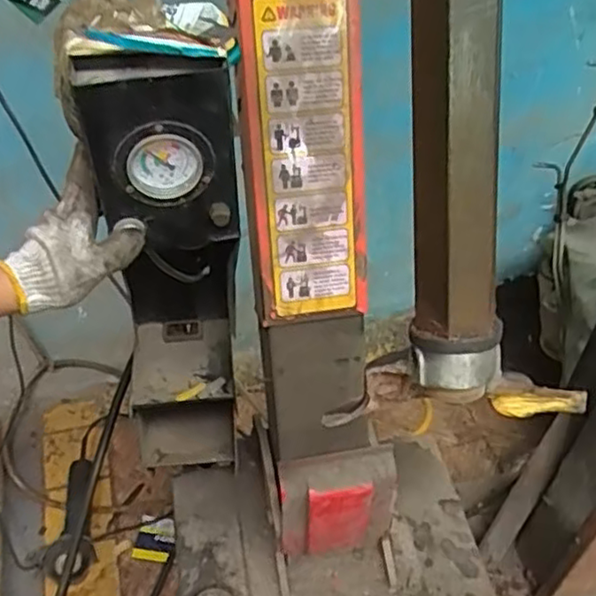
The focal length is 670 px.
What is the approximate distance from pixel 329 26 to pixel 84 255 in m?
0.29

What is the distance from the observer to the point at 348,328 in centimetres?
77.0

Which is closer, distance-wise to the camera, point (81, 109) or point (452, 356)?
point (452, 356)

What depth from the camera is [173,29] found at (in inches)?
18.30

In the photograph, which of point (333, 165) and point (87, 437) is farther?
point (87, 437)

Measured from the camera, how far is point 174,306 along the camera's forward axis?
846 mm

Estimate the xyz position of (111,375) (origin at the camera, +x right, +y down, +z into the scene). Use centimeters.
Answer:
(-46.0, 18.9, 163.2)

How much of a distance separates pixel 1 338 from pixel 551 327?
3.996ft

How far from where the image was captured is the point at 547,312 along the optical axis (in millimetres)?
1496

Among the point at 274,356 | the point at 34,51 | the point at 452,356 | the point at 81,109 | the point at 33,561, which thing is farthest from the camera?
the point at 33,561

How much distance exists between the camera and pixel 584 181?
1.51 m

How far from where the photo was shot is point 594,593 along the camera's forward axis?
0.98 m

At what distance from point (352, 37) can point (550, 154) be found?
1002 mm

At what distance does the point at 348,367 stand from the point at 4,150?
0.64 meters

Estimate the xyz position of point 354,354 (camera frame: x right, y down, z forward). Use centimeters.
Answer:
(6.7, 6.7, 78.9)

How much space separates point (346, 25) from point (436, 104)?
0.35m

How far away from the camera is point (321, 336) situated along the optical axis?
0.79m

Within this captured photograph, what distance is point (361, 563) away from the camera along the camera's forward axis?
894 mm

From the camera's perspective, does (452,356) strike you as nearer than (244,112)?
Yes

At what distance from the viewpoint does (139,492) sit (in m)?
1.48

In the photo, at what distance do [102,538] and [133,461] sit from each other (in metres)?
0.19

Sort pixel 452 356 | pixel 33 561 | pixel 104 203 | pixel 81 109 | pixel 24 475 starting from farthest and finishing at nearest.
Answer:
pixel 24 475
pixel 33 561
pixel 104 203
pixel 81 109
pixel 452 356

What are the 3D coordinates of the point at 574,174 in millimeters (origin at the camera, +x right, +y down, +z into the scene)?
(663, -296, 1602)
